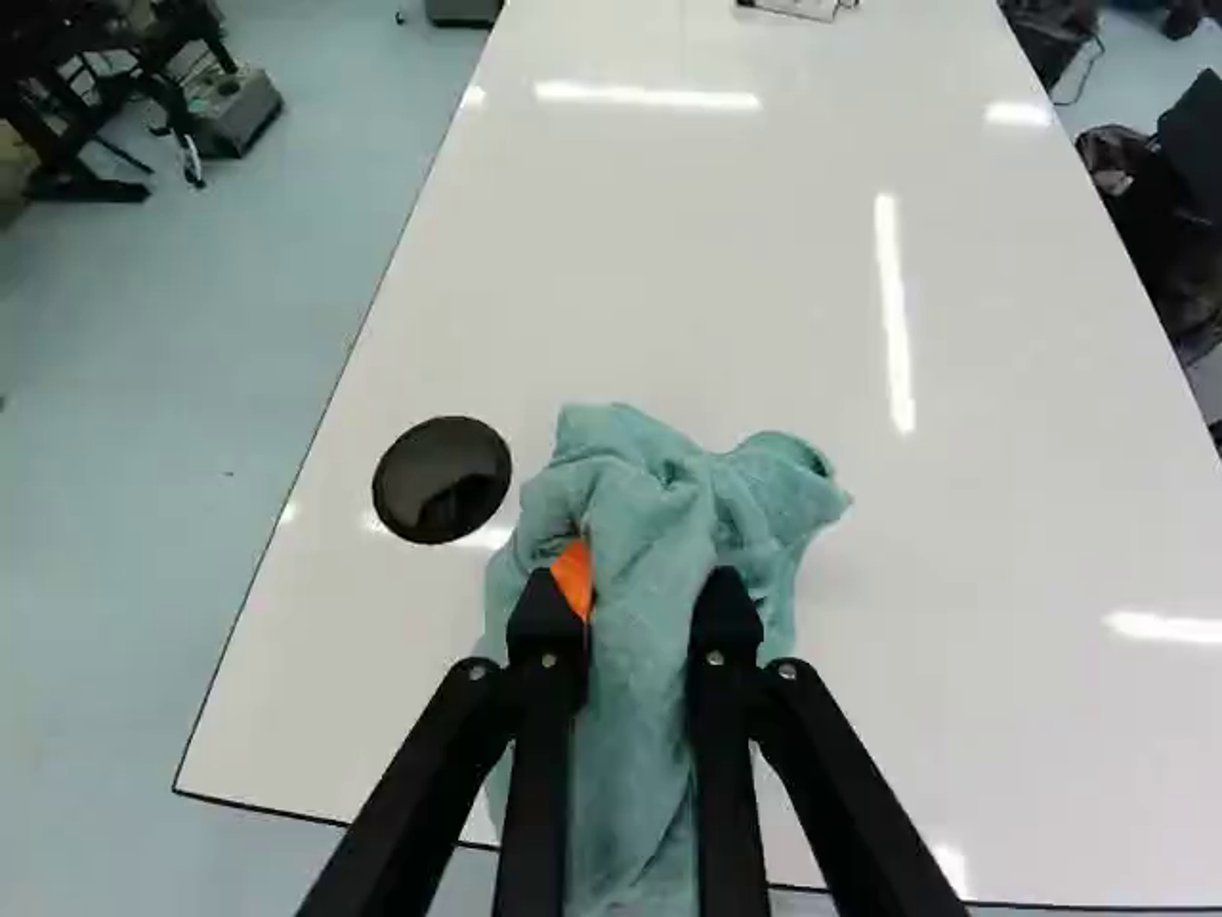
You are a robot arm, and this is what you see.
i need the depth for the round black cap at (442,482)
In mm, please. 289 mm from the camera.
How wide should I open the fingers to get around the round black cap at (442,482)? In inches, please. It measures about 3.6 in.
